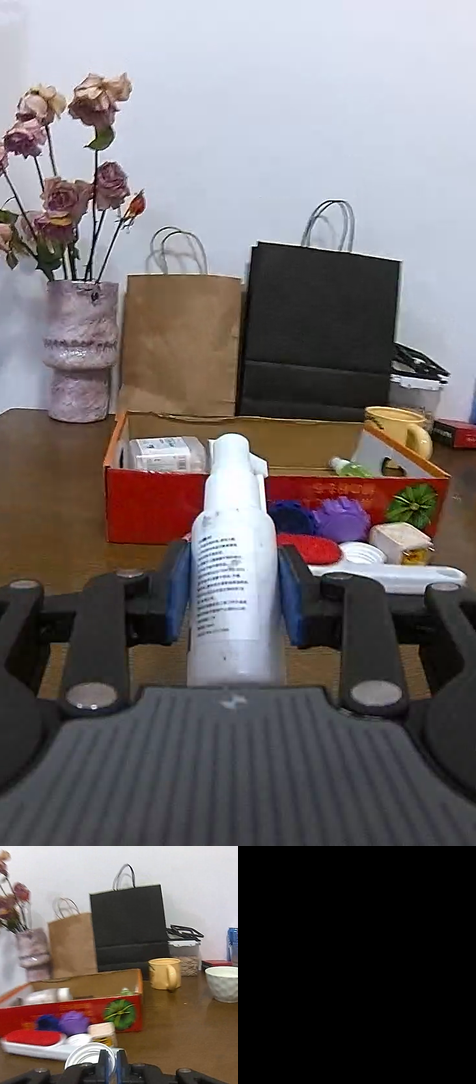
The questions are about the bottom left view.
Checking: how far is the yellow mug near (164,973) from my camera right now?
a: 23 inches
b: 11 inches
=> a
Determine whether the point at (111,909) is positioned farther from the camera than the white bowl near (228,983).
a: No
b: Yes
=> b
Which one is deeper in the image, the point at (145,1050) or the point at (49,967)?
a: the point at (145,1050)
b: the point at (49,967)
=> b
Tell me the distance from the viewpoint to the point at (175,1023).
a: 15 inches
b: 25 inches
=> a
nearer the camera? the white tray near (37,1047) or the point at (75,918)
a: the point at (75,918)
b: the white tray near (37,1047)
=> b
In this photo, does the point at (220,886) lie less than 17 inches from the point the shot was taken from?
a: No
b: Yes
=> a
